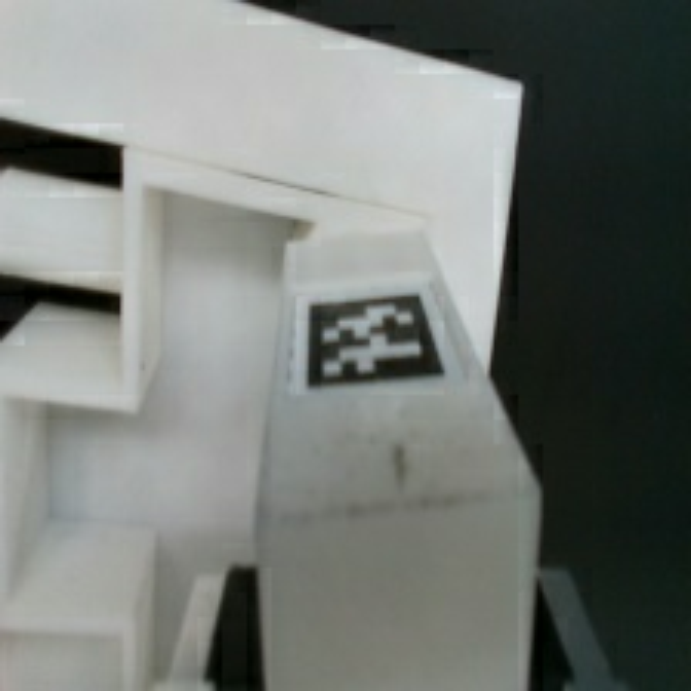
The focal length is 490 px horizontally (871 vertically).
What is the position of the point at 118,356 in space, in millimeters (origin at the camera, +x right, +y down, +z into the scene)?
(-60, 2, 126)

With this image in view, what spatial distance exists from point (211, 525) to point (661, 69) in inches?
6.48

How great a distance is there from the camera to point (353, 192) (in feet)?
0.388

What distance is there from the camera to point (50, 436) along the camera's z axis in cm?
14.4

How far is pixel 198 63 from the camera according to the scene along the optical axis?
0.109m

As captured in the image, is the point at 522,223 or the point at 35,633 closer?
the point at 35,633

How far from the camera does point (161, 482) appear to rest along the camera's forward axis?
0.151 meters

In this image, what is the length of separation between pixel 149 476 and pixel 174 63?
7.6 centimetres

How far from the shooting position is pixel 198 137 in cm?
11.1

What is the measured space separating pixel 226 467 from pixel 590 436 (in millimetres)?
126

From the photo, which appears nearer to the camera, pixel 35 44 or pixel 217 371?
pixel 35 44

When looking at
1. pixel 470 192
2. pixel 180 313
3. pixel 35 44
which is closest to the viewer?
pixel 35 44

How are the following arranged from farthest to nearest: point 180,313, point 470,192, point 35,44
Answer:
point 180,313 → point 470,192 → point 35,44

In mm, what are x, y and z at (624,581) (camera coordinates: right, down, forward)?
(104, 52, 186)

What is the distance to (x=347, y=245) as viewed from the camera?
11.5 cm

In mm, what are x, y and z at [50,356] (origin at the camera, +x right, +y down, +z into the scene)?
(-75, 2, 122)

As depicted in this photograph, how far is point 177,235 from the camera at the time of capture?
0.140m

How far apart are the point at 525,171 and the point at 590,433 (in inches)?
2.37

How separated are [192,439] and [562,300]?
0.123 m

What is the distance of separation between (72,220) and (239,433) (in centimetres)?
5.7

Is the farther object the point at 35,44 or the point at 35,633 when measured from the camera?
the point at 35,633

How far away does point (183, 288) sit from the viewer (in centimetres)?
14.3

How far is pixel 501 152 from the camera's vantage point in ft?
0.401
